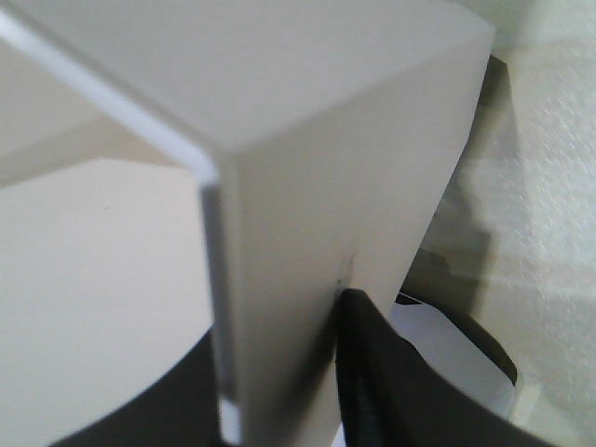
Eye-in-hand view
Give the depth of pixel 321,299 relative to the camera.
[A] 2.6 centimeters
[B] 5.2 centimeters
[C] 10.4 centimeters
C
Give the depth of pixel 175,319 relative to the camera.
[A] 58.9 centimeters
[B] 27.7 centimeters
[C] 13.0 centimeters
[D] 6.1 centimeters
B
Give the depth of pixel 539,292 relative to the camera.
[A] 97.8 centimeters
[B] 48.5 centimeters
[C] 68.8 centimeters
C
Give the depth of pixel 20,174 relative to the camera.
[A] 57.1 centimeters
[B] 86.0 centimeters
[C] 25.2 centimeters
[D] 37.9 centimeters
D
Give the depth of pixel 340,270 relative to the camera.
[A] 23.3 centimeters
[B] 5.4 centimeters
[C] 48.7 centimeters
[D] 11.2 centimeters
D
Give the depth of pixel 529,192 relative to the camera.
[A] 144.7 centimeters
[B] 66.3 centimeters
B
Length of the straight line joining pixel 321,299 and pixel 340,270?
1.1 centimeters
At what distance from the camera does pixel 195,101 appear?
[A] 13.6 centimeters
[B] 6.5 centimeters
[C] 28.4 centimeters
B
